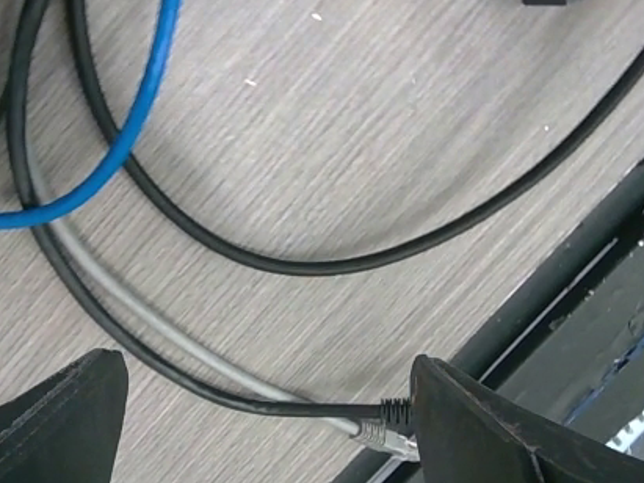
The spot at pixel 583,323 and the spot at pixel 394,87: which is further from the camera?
the spot at pixel 583,323
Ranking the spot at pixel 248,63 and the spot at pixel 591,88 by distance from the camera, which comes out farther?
the spot at pixel 591,88
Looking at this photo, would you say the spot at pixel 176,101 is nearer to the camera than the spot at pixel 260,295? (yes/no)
yes
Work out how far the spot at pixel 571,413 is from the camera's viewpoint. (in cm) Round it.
37 centimetres
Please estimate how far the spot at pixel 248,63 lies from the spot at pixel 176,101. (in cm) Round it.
3 centimetres
